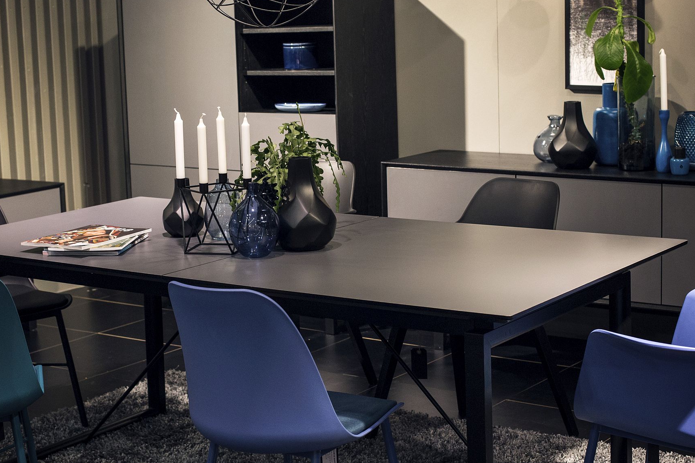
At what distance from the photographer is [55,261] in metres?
3.37

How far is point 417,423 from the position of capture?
4095 mm

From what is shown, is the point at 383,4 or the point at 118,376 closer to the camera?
the point at 118,376

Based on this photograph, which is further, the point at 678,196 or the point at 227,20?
the point at 227,20

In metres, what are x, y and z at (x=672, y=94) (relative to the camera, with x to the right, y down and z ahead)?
(1.54, -0.65, 5.18)

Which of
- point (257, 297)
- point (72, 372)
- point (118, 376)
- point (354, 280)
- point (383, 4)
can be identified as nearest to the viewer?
point (257, 297)

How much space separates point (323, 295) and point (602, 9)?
2.99 metres

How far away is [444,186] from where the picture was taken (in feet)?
17.6

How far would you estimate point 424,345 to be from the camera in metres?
5.24

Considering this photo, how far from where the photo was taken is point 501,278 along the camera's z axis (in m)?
2.97

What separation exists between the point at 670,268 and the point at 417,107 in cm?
174

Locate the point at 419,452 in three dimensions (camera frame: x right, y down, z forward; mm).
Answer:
(249, 763, 3797)

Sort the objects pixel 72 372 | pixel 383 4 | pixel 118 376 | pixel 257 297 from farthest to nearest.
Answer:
pixel 383 4 > pixel 118 376 > pixel 72 372 > pixel 257 297

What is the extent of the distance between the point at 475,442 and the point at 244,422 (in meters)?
0.57

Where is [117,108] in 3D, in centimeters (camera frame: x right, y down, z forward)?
(-149, -80, 693)

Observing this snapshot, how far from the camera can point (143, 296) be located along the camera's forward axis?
5568 mm

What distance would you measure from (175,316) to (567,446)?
173 centimetres

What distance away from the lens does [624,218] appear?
491cm

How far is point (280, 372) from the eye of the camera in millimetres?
2578

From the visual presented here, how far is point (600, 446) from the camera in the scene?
378cm

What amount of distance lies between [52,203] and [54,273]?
8.60 feet

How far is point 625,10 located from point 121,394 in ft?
9.70

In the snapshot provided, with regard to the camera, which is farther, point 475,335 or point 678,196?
point 678,196
